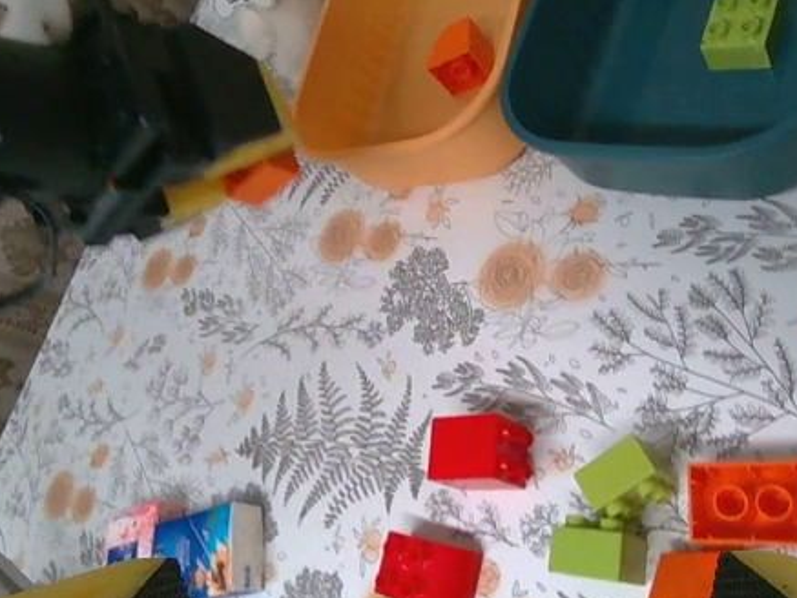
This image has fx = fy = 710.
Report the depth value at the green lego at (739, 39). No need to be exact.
about 35 centimeters
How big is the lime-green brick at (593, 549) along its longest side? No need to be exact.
about 4 centimeters
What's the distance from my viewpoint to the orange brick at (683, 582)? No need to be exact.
about 27 centimeters
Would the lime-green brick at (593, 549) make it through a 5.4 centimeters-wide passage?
yes
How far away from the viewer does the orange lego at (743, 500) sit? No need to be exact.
about 28 centimeters
